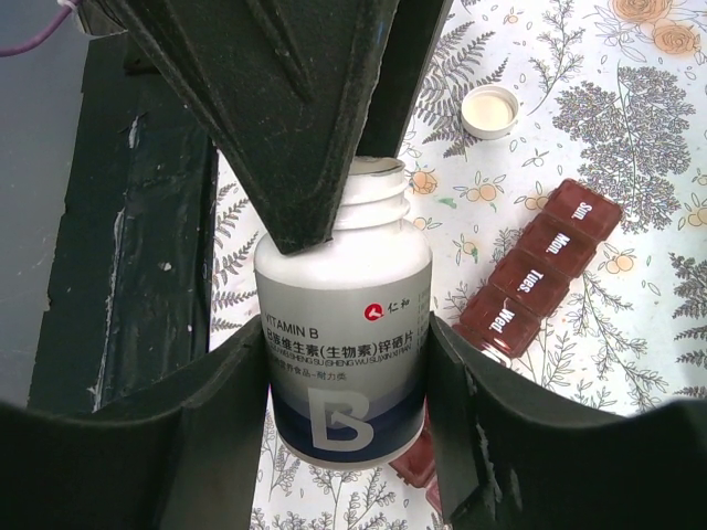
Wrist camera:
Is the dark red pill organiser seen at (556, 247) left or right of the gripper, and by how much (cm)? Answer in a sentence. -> The sideways correction needed to align the end effector with the dark red pill organiser seen at (556, 247) is 11.9 centimeters right.
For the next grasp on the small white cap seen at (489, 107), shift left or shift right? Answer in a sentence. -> The side of the gripper that the small white cap seen at (489, 107) is on is the right.
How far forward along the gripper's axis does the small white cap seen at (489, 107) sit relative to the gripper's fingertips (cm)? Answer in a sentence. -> Counting only the direction the gripper points, the small white cap seen at (489, 107) is ahead of the jaw tips by 21.2 centimeters.
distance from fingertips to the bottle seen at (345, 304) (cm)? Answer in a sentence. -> The straight-line distance between the gripper tips and the bottle seen at (345, 304) is 4.7 centimeters.
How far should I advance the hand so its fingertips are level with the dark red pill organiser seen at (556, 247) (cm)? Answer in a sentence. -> Looking down the gripper's axis, the fingertips are behind the dark red pill organiser seen at (556, 247) by 9.1 centimeters.
